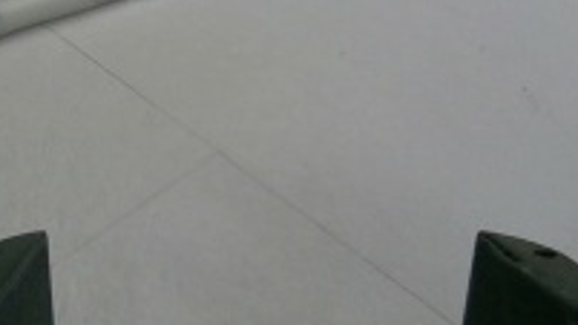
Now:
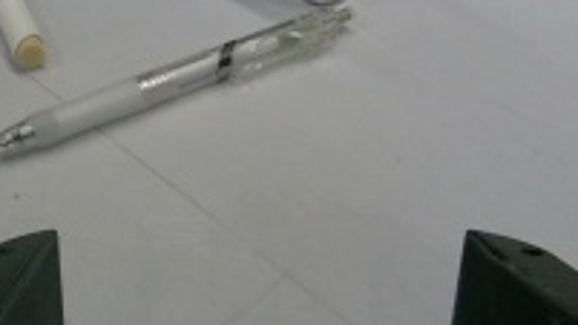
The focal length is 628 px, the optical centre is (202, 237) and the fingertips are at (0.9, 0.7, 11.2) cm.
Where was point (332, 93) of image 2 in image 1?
out of view
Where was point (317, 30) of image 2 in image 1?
out of view
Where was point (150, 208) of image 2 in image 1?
[90, 95]
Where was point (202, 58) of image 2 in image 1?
out of view
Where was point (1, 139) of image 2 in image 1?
out of view
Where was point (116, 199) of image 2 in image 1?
[56, 87]
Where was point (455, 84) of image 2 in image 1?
out of view
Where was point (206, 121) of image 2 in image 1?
[154, 20]
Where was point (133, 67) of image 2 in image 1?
out of view
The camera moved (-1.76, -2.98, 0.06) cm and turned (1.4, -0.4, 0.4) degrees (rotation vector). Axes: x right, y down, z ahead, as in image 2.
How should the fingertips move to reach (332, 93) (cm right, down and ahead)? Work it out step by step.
In image 1: out of view, so can't triangulate
Estimated depth ≈ 22.4 cm
Right of the camera = (x − centre x) × depth / focal length = (332 − 202) × 22.4 / 628 = 4.6 cm
Down from the camera = (y − centre y) × depth / focal length = (93 − 237) × 22.4 / 628 = -5.1 cm
From the fingertips = (right, down, depth) − fingertips = (4.6, -5.1, 22.4) − (0.9, 0.7, 11.2) = (3.7, -5.8, 11.2) cm
Between the fingers? no
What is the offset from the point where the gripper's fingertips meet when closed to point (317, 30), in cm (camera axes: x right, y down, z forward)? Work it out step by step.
In image 1: out of view, so can't triangulate
Estimated depth ≈ 23.7 cm
Right of the camera = (x − centre x) × depth / focal length = (317 − 202) × 23.7 / 628 = 4.3 cm
Down from the camera = (y − centre y) × depth / focal length = (30 − 237) × 23.7 / 628 = -7.8 cm
From the fingertips = (right, down, depth) − fingertips = (4.3, -7.8, 23.7) − (0.9, 0.7, 11.2) = (3.4, -8.5, 12.5) cm
Between the fingers? no
